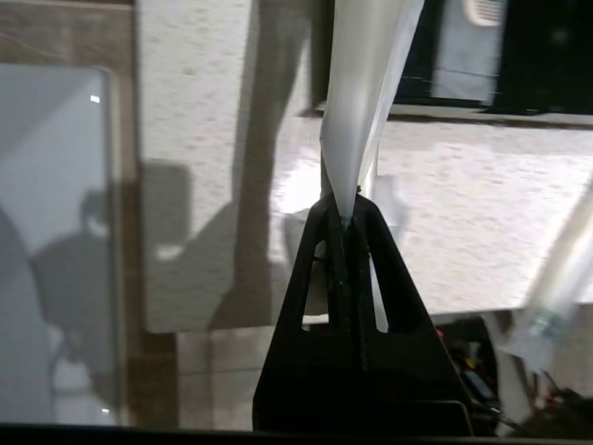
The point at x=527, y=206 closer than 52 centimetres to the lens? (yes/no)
yes
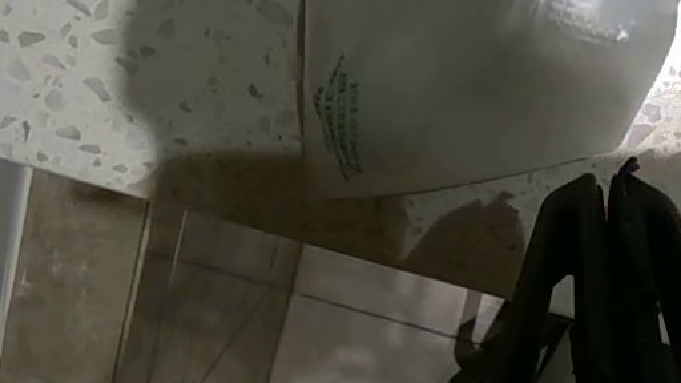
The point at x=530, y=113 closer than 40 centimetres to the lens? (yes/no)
yes
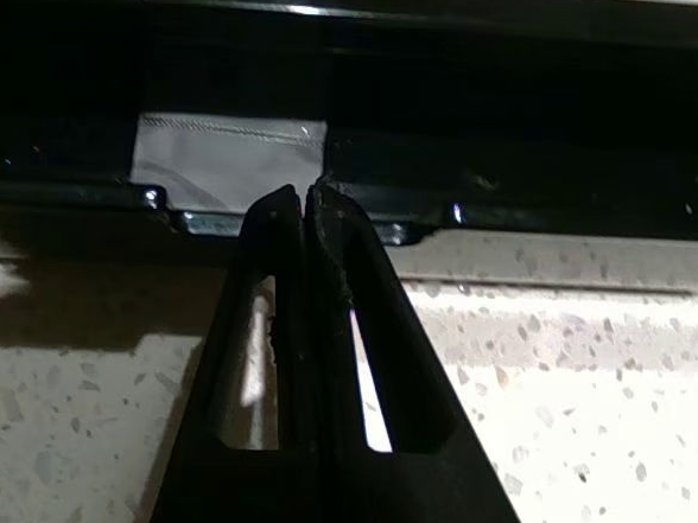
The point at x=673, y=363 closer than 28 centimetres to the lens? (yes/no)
yes
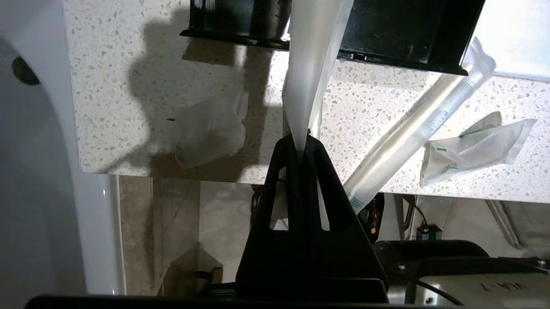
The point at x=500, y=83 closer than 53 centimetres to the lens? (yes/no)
yes
